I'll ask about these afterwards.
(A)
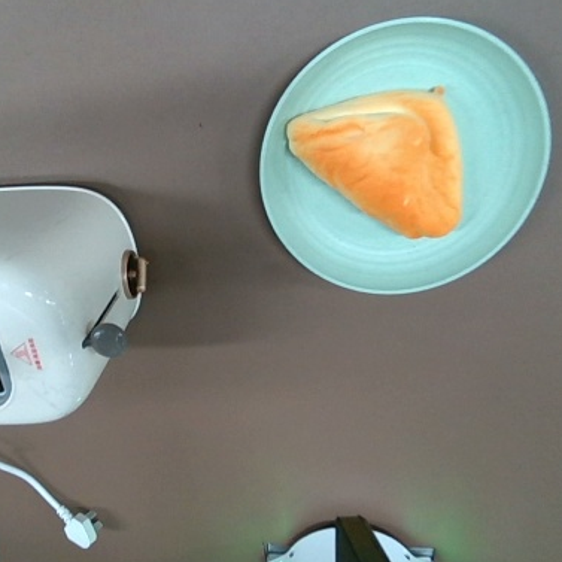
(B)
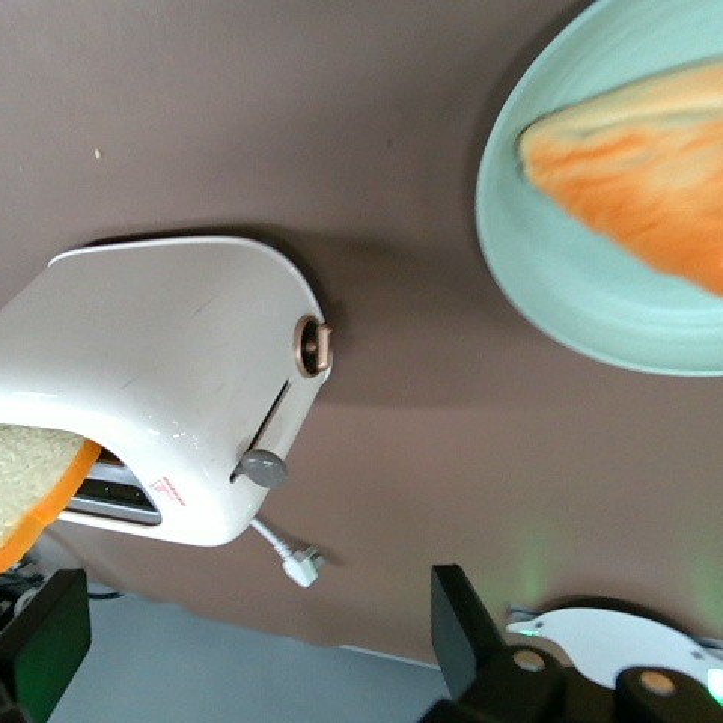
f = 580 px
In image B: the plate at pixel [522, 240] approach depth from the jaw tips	165 mm
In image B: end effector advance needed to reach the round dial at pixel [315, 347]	213 mm
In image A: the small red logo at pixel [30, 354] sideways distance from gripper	left 105 mm
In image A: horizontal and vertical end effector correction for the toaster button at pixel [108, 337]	left 56 mm, up 12 mm
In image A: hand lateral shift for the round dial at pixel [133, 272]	left 52 mm
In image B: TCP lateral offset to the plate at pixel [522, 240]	right 125 mm
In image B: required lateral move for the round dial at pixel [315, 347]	right
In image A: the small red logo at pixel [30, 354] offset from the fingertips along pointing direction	215 mm
